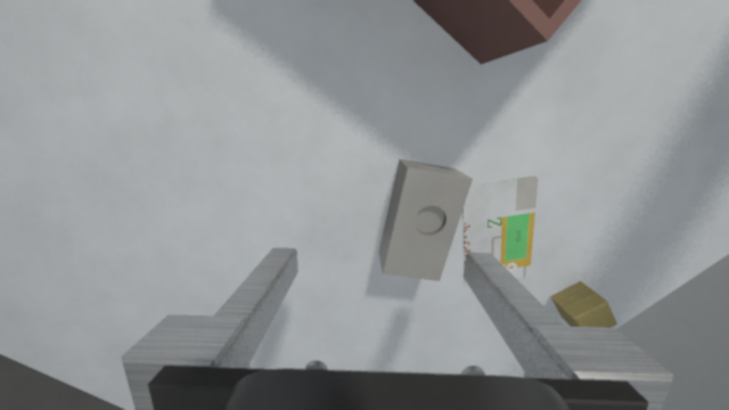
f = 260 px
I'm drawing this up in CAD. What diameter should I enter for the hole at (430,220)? about 2cm
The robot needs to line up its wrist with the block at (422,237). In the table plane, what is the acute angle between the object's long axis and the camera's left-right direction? about 80°
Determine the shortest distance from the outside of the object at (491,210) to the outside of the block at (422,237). about 1cm
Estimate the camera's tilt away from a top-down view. about 20°
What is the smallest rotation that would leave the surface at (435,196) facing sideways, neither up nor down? about 90°
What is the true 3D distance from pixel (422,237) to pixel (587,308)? about 15cm
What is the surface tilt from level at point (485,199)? about 0°
